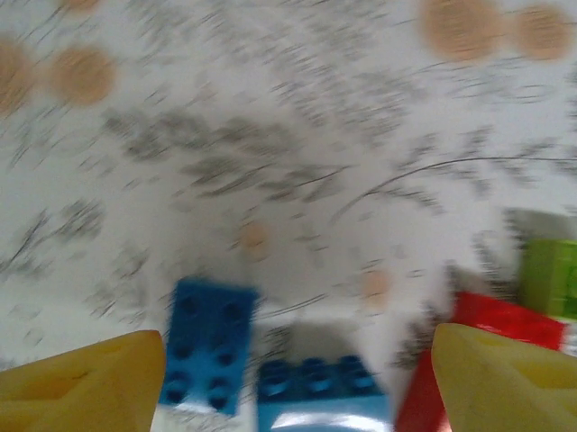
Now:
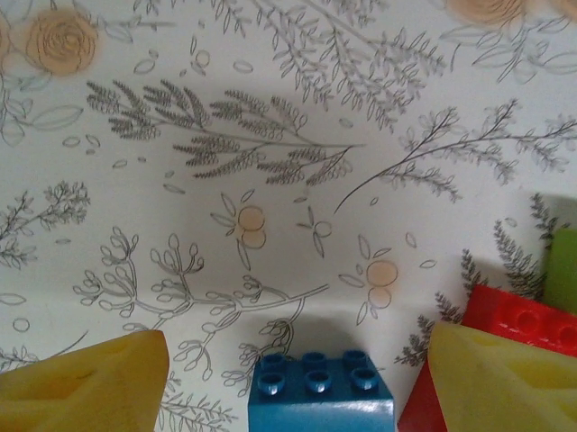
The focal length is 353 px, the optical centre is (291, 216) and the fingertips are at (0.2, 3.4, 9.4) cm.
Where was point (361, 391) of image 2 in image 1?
[358, 391]
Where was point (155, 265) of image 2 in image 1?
[164, 278]
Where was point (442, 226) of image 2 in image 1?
[427, 238]
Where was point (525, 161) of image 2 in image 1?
[499, 179]
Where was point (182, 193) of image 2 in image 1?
[190, 210]
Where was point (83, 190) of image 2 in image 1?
[97, 208]
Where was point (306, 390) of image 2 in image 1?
[308, 390]
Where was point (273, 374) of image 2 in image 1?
[277, 377]
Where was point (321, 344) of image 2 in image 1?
[319, 350]
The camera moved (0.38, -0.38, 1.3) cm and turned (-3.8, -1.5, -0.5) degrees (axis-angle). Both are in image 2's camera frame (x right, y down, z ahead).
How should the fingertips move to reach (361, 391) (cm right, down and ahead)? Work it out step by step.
Same point in image 1: (358, 391)
Lens distortion: small
Corrected for the turn = (358, 391) rotated by (3.8, 1.5, 0.5) degrees = (364, 364)
Shift in y = 364 - 391 = -27 px
Pixels from centre = 364 - 216 = 148 px
Depth = (focal length · move down - pixels from centre · move ahead) / shift = (353 · (-0.38) - 148 · 1.3) / (-27) = (-134.14 - 192.4) / (-27) = -326.54 / (-27) = 12.1 cm
Right of the camera = (x - centre x) · depth / focal length = (361 - 291) · 12.1 / 353 = 2.4 cm
Down from the camera = (y - centre y) · depth / focal length = (391 - 216) · 12.1 / 353 = 6.0 cm
From the fingertips = (right, down, depth) - fingertips = (2.4, 6.0, 12.1) - (0.2, 3.4, 9.4) = (2.2, 2.6, 2.7) cm
Would the fingertips close on that exact spot? no
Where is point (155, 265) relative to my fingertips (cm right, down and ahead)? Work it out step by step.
Same point in image 1: (164, 278)
Lens distortion: small
Corrected for the turn = (164, 278) rotated by (3.8, 1.5, 0.5) degrees = (175, 253)
Shift in x = 175 - 155 = 20 px
Pixels from centre = 175 - 291 = -116 px
Depth = (focal length · move right - pixels from centre · move ahead) / shift = (353 · 0.38 - (-116) · 1.3) / 20 = (134.14 - (-150.8)) / 20 = 284.94 / 20 = 14.2 cm
Right of the camera = (x - centre x) · depth / focal length = (155 - 291) · 14.2 / 353 = -5.5 cm
Down from the camera = (y - centre y) · depth / focal length = (265 - 216) · 14.2 / 353 = 2.0 cm
From the fingertips = (right, down, depth) - fingertips = (-5.5, 2.0, 14.2) - (0.2, 3.4, 9.4) = (-5.7, -1.4, 4.8) cm
Would the fingertips close on that exact spot? no
